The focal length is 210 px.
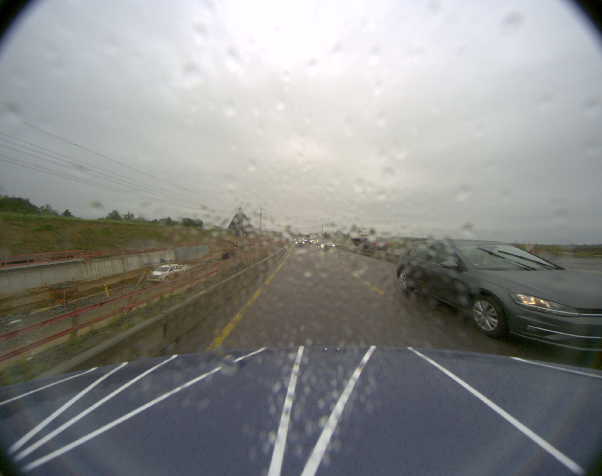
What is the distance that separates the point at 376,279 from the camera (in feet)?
27.8

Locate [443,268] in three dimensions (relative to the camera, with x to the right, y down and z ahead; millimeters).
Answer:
(3682, 723, 5495)

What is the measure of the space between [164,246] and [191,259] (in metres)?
7.01

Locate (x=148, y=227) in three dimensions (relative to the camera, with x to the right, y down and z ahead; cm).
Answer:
(-3766, -314, 5185)

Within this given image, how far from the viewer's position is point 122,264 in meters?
34.6

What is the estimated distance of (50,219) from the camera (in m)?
33.1

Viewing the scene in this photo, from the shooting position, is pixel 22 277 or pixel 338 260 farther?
pixel 22 277

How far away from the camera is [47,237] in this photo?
2947cm

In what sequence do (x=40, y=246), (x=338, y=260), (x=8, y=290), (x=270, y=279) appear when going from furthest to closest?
1. (x=40, y=246)
2. (x=8, y=290)
3. (x=338, y=260)
4. (x=270, y=279)

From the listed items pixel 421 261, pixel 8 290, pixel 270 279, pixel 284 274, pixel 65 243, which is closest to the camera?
pixel 421 261

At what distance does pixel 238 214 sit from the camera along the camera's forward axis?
9950 millimetres

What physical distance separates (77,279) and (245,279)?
34.3 m

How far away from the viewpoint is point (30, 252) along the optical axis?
25832mm

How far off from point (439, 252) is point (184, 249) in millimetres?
57400

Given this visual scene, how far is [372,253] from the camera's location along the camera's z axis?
16757mm

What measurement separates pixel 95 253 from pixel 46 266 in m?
6.13

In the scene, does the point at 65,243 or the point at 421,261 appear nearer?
the point at 421,261

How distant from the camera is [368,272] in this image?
33.0 feet

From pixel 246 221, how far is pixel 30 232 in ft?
127

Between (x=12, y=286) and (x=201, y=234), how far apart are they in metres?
53.9

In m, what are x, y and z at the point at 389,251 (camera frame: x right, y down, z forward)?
(7.91, 0.98, 19.20)

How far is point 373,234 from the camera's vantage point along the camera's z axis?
116 ft

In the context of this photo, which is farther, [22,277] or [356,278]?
[22,277]
